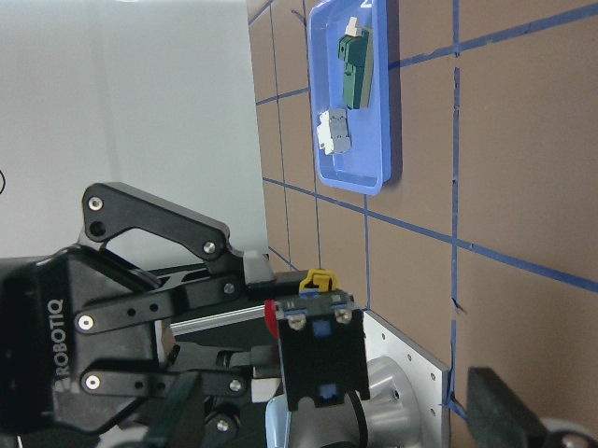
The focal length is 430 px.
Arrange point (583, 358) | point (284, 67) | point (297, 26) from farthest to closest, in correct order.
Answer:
point (284, 67) > point (297, 26) > point (583, 358)

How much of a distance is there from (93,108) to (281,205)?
0.886 meters

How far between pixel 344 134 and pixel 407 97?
19.8 cm

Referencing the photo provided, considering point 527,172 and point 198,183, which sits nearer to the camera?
point 527,172

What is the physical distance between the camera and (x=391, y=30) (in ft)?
2.055

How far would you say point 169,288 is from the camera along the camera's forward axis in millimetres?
173

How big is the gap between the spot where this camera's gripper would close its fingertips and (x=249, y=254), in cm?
6.5

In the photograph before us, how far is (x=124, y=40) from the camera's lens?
159.9cm

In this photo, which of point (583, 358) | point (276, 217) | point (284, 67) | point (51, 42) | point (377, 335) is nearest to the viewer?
point (583, 358)

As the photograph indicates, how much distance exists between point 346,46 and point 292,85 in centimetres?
39.7

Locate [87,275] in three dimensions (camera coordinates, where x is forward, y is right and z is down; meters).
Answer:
(0.172, -0.086, 0.022)

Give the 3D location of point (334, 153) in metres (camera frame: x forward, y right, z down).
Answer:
(0.808, 0.057, -0.127)

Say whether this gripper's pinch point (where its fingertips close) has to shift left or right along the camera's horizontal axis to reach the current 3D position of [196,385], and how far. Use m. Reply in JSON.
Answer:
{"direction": "left", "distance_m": 0.045}

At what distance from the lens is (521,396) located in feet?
1.622

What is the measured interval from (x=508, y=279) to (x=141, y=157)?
1.541m

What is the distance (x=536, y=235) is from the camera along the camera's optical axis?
1.451ft

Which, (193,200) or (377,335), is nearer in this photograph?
(377,335)

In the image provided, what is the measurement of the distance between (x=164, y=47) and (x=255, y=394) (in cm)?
170.7

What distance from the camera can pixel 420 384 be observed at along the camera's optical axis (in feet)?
2.222

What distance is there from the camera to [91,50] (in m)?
1.577

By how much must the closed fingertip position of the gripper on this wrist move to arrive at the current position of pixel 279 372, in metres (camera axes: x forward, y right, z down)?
(0.026, -0.021, 0.005)

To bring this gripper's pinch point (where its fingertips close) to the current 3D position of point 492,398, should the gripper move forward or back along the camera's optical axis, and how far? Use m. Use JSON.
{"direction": "back", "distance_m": 0.035}

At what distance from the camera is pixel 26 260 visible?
17.1 centimetres

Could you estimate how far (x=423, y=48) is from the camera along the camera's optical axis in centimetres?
56.6

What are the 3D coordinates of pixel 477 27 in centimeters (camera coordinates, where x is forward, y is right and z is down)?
(47.5, 19.1, -21.4)

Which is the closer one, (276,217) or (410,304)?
(410,304)

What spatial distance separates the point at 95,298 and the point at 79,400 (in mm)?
44
